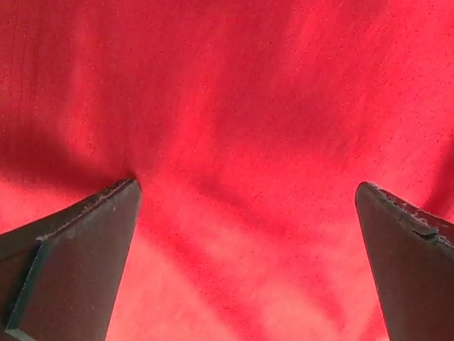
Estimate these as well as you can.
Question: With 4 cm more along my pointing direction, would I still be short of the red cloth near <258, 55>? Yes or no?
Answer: no

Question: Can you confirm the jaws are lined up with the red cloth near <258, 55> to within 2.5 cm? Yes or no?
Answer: no

